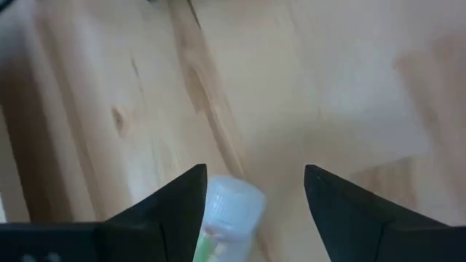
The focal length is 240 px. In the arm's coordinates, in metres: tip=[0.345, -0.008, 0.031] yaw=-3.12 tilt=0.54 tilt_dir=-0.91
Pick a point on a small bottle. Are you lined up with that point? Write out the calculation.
Small bottle: pixel (235, 200)
Going straight down, the gripper lands at: (270, 169)
Error right in the image ≈ -0.020 m
Error up in the image ≈ -0.019 m
Image right, in the arm's axes = (cos(yaw), sin(yaw)) = (cos(-3.12), sin(-3.12)) = (-1.000, -0.022)
Image up, in the arm's axes = (-sin(yaw), cos(yaw)) = (0.022, -1.000)
Move = error right × image right + error up × image up = -0.020 × (-1.000, -0.022) + (-0.019) × (0.022, -1.000) = (0.020, 0.019) m
New position = tip + move = (0.345, -0.008) + (0.020, 0.019) = (0.365, 0.011) m
Distance to move = √(0.020² + 0.019²) = 0.028 m
Lined up (within 0.02 m)? 0.028 ≥ 0.02, so no
